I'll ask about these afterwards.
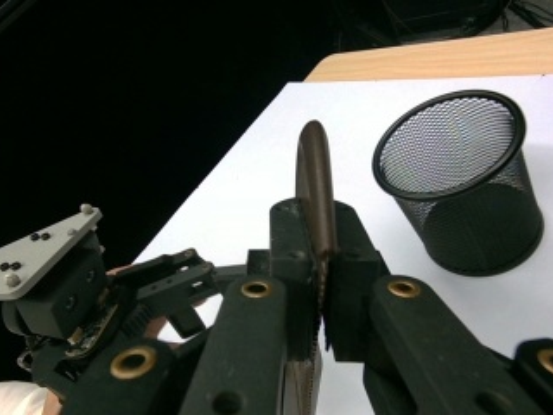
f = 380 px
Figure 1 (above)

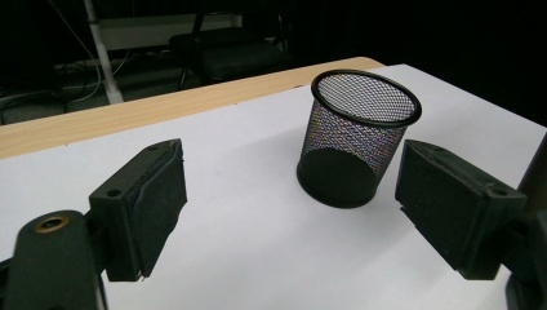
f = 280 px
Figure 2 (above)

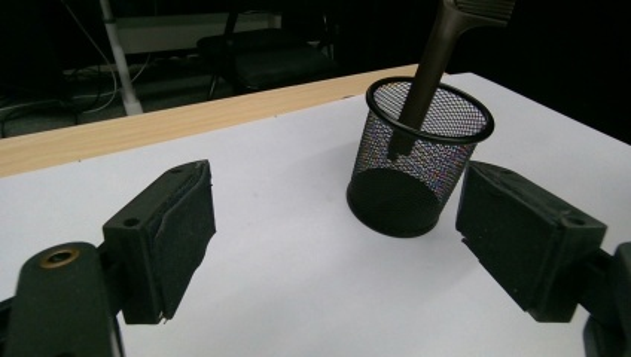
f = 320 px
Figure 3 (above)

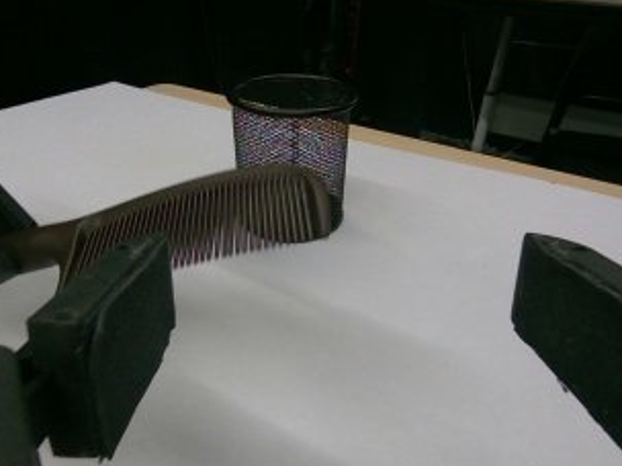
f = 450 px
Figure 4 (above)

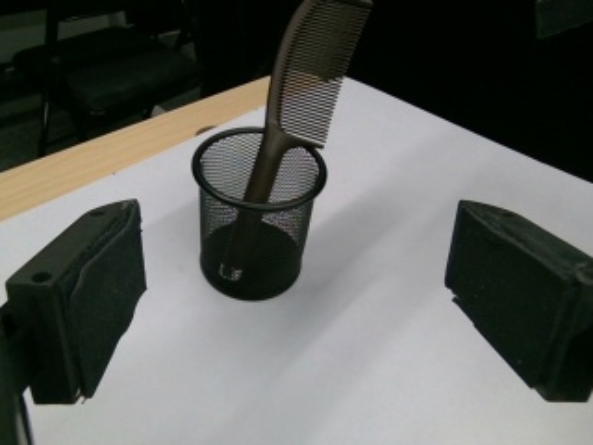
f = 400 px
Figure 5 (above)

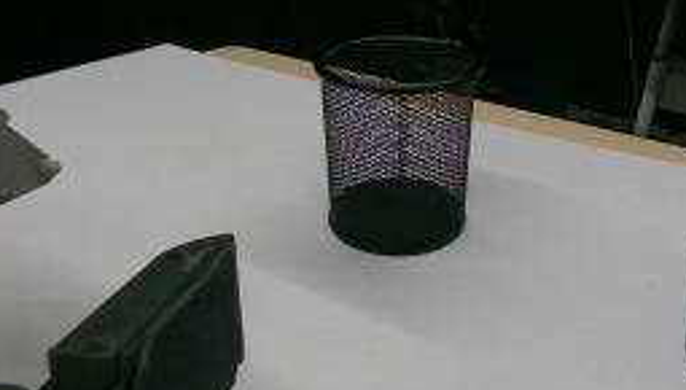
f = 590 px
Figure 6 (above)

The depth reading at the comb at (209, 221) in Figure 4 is 17 centimetres.
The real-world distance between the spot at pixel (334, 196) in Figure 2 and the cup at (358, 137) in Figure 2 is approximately 7 centimetres.
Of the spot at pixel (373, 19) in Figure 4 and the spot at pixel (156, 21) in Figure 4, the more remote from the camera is the spot at pixel (373, 19) in Figure 4.
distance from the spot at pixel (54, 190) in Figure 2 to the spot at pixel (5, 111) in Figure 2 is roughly 154 centimetres
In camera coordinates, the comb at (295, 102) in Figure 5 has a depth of 28 centimetres.
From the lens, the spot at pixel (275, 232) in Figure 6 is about 35 centimetres away.
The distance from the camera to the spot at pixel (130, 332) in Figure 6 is 7 centimetres.
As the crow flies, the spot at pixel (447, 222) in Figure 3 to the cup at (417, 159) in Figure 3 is 10 centimetres.
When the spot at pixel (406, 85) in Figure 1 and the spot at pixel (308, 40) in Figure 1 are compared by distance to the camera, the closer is the spot at pixel (406, 85) in Figure 1.
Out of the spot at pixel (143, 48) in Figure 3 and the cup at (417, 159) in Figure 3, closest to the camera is the cup at (417, 159) in Figure 3.
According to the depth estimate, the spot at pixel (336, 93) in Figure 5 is 28 centimetres from the camera.
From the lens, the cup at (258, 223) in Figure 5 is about 25 centimetres away.
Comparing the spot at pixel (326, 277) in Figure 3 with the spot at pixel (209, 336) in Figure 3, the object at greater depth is the spot at pixel (326, 277) in Figure 3.
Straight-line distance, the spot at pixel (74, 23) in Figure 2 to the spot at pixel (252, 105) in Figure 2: 168 centimetres.
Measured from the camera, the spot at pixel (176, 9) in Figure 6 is 160 centimetres away.
